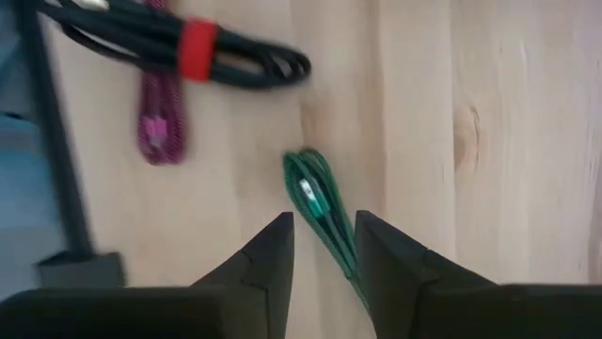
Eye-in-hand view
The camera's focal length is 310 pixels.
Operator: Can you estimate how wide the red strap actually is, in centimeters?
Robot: 1.6
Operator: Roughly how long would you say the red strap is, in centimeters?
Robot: 3.0
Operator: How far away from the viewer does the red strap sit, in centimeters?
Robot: 15.4
